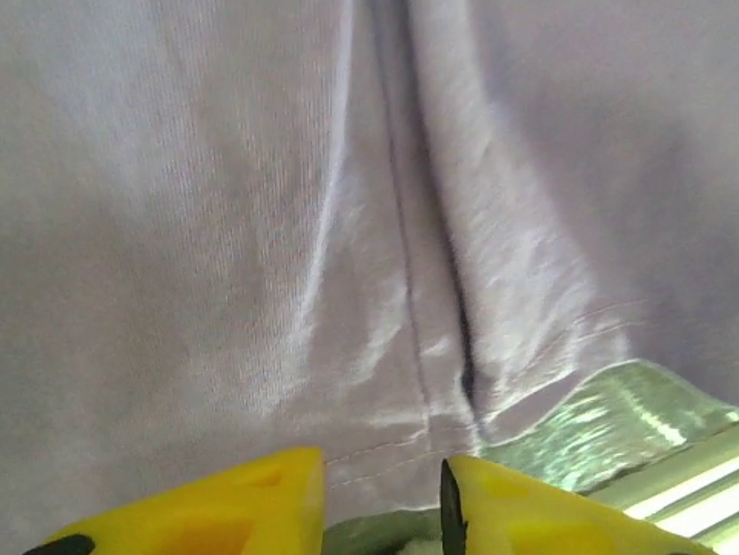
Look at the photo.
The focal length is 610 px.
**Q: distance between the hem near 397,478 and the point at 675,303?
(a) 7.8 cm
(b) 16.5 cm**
(a) 7.8 cm

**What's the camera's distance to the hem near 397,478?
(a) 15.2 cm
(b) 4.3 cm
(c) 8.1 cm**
(a) 15.2 cm

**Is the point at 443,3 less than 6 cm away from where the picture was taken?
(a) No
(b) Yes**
(a) No

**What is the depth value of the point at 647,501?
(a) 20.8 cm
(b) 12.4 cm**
(a) 20.8 cm

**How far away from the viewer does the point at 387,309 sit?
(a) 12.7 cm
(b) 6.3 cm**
(a) 12.7 cm

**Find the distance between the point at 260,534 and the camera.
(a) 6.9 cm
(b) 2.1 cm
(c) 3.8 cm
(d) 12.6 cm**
(a) 6.9 cm

